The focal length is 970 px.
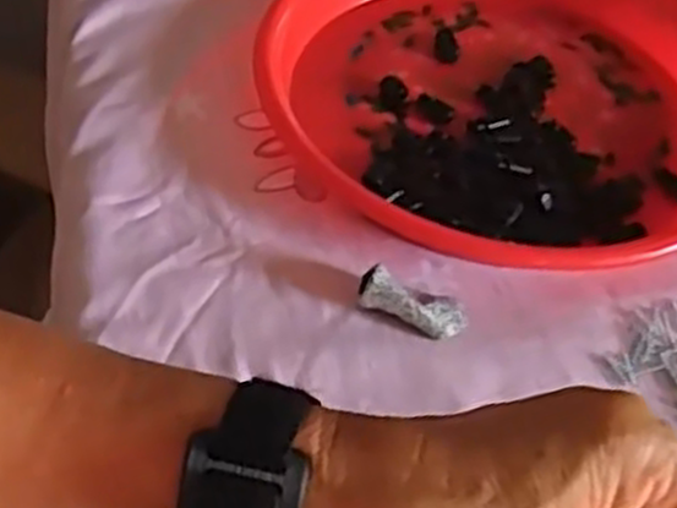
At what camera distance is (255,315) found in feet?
1.43

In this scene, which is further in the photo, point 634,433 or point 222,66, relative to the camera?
point 222,66

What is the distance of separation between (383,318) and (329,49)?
187 millimetres

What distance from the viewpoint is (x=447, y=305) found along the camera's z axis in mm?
434

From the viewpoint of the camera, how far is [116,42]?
531 millimetres

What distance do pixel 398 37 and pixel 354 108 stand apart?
6.6cm

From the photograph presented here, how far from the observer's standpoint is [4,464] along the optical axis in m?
0.28

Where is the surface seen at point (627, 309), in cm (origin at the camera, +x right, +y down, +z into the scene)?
(12.8, 2.5, 46.2)

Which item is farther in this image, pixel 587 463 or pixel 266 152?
pixel 266 152

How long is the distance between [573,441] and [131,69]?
1.102 ft

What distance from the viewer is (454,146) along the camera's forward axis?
0.51 m

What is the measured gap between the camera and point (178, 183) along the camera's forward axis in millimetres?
479

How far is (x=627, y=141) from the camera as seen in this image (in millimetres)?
533

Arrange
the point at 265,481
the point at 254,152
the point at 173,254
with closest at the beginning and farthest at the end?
the point at 265,481, the point at 173,254, the point at 254,152

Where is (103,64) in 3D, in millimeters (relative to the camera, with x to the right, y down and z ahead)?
(-129, -105, 522)

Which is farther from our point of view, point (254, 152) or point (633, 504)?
point (254, 152)

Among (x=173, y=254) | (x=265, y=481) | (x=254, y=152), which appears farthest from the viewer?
(x=254, y=152)

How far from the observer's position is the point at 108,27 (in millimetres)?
539

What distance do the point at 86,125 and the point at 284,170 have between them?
0.347ft

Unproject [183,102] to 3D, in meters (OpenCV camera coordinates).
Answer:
(-0.083, -0.081, 0.512)

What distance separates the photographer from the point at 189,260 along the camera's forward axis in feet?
1.48

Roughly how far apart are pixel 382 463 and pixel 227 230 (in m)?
0.21
